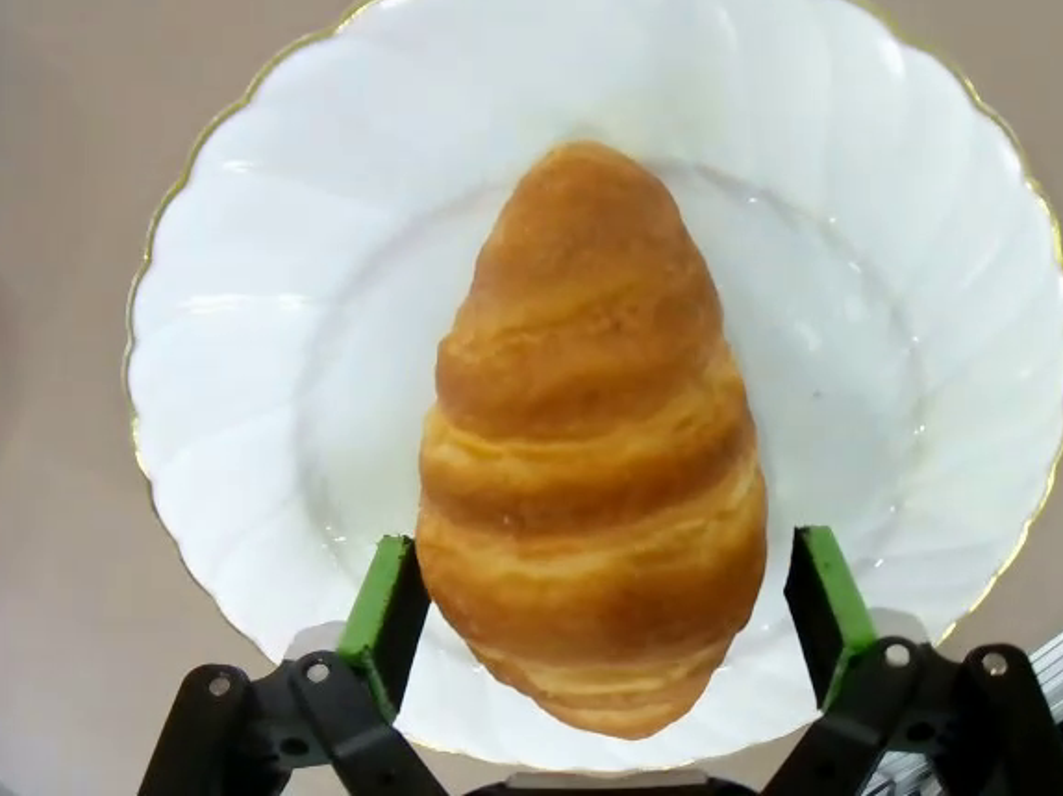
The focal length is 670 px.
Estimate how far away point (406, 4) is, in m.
0.091
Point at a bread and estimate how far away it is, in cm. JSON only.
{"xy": [589, 532], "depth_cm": 10.2}
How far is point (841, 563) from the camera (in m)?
0.120
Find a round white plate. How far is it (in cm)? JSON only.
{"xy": [869, 221], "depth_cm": 11.1}
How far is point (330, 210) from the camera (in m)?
0.109
